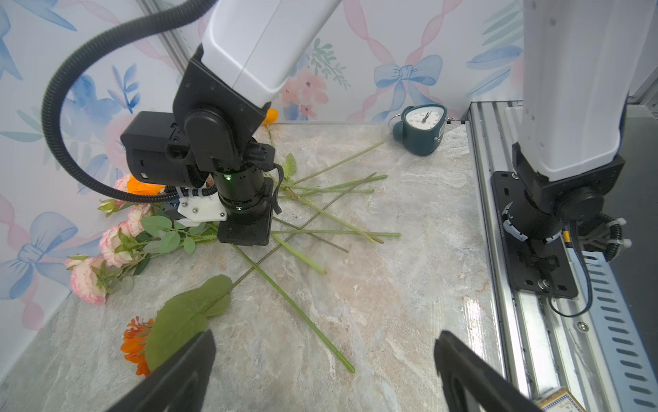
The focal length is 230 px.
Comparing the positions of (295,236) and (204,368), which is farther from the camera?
(295,236)

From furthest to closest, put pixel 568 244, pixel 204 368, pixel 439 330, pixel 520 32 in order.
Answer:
pixel 520 32 → pixel 568 244 → pixel 439 330 → pixel 204 368

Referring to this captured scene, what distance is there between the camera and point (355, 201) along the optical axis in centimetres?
43.1

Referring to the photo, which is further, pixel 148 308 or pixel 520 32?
pixel 520 32

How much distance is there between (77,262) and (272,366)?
1.460 ft

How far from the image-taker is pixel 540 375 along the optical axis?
258mm

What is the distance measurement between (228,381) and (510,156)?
579 millimetres

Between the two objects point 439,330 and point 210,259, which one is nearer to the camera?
point 439,330

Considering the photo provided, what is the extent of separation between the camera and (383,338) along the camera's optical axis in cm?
30.4

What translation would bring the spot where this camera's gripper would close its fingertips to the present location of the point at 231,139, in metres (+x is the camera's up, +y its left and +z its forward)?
(0.105, 0.078, 0.098)

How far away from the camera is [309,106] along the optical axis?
62.9 cm

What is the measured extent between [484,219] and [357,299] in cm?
23.9

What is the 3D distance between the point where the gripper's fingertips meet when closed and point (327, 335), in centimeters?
24.8

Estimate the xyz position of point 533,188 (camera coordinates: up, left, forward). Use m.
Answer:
(0.023, -0.243, 0.266)

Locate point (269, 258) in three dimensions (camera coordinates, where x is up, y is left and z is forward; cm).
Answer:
(-7.8, 9.4, 39.6)

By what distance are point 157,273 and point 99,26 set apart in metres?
0.464

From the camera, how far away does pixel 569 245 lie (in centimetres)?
32.9

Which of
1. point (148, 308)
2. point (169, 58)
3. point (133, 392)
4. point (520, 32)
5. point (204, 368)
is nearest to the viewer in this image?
point (133, 392)

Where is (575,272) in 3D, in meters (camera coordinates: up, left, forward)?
(-0.078, -0.335, 0.306)

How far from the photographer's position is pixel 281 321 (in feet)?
1.106

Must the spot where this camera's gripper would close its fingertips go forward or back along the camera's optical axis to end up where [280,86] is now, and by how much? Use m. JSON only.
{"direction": "forward", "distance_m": 0.079}

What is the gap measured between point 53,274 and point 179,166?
43.8cm

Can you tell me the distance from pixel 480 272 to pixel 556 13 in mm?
276

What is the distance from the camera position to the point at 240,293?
37.2cm

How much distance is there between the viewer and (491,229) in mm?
358

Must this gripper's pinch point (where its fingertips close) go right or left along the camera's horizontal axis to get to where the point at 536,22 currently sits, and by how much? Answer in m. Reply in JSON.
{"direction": "right", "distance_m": 0.167}

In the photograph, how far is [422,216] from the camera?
39.1 centimetres
